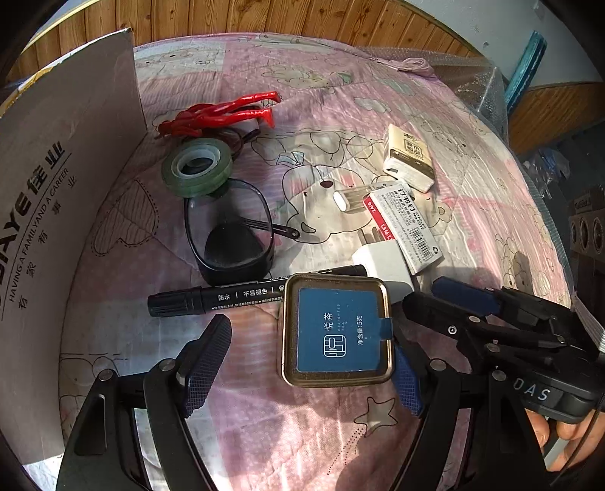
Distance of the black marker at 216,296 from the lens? 12.0 cm
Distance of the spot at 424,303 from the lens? 12.1 cm
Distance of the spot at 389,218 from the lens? 16.0 cm
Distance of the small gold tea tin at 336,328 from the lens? 8.9 cm
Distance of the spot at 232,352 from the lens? 11.9 cm
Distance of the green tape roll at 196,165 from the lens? 13.7 cm
